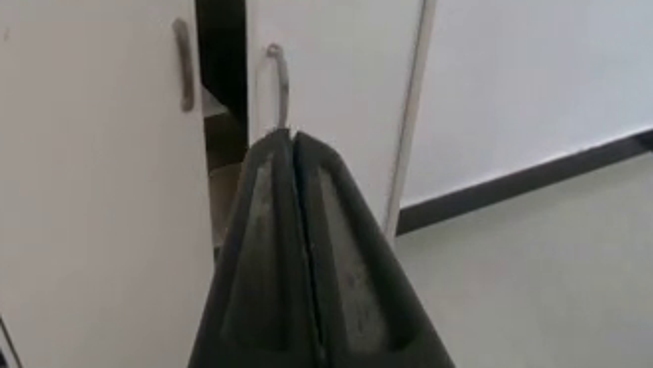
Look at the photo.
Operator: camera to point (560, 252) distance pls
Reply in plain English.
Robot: I'd say 4.8 ft.
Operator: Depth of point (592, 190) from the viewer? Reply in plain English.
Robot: It's roughly 5.3 ft from the lens.
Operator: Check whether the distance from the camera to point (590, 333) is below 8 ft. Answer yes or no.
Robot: yes
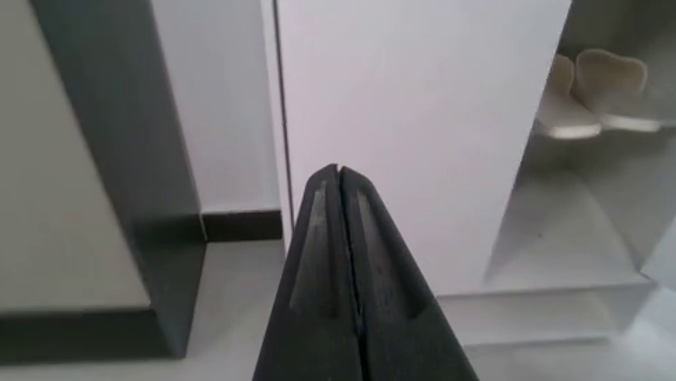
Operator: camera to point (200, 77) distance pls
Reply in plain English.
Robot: I'd say 2.5 ft.
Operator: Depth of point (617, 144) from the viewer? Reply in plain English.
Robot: It's roughly 2.6 ft from the lens.
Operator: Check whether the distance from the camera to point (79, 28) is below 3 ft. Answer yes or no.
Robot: yes
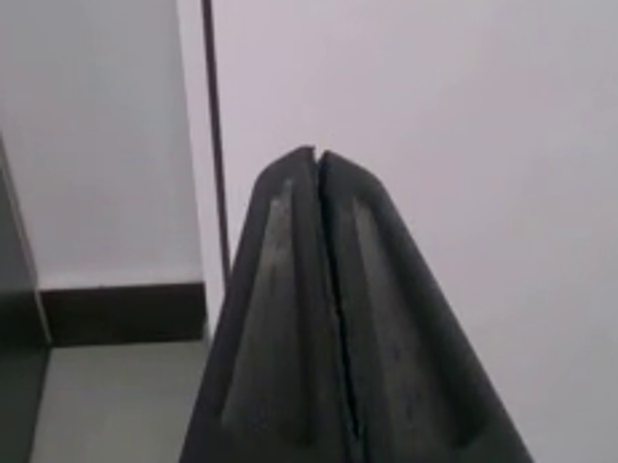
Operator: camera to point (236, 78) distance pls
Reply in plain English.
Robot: I'd say 1.4 ft.
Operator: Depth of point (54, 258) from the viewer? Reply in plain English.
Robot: It's roughly 2.9 ft from the lens.
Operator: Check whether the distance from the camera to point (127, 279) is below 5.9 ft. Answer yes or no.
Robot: yes
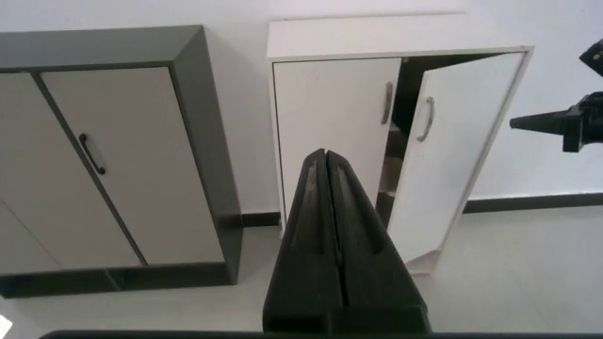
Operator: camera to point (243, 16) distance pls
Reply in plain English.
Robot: I'd say 2.9 ft.
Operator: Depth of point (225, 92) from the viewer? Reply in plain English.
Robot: It's roughly 3.3 ft from the lens.
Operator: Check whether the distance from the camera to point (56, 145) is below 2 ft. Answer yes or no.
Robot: no
